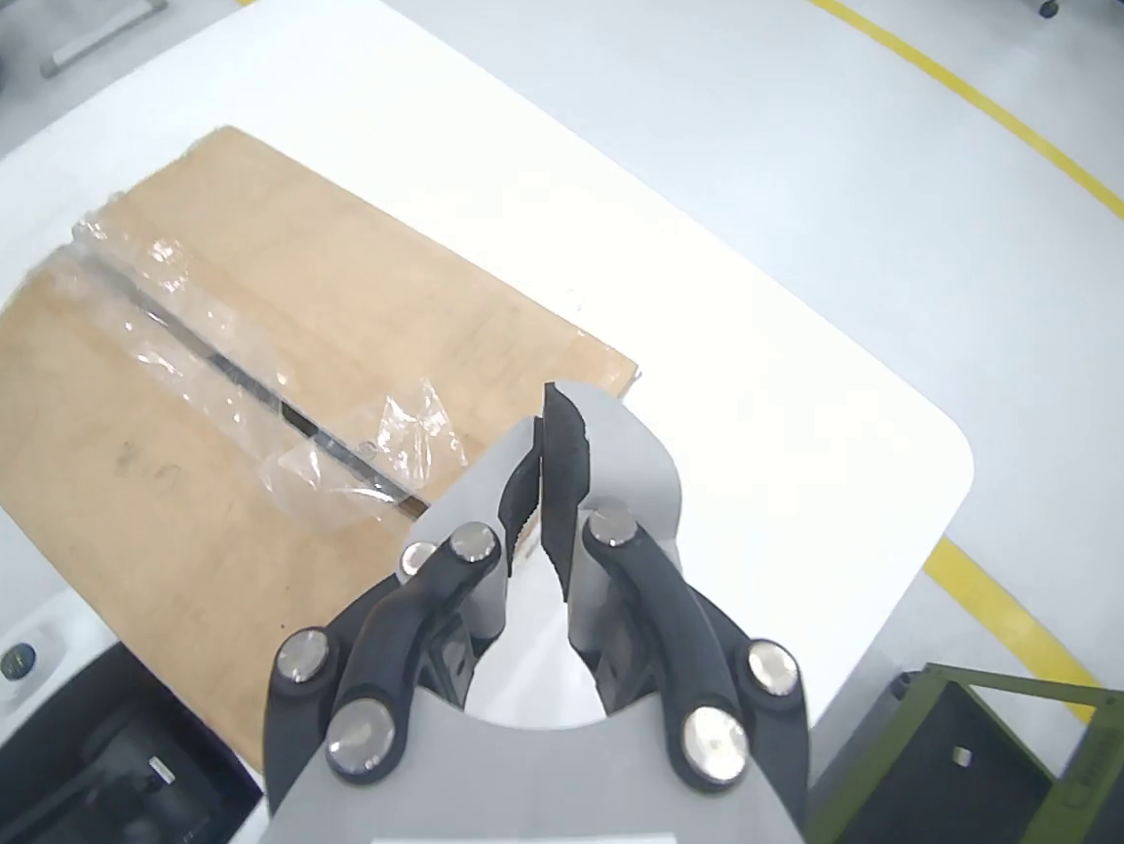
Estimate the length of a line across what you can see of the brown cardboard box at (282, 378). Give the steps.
Actual size ≈ 23.9 cm
Edge pixels: (77, 591), (421, 235)
Size in pixels = √((421 − 77)² + (591 − 235)²) = 495 px
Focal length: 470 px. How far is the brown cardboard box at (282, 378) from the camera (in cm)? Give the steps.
Depth = focal length × actual size / size in pixels = 470 × 23.9 / 495 = 22.7 cm
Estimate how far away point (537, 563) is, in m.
0.364
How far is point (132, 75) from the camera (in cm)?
54.2
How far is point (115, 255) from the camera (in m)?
0.261
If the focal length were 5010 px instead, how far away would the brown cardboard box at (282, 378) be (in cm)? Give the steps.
Depth = focal length × actual size / size in pixels = 5010 × 23.9 / 495 = 241.9 cm
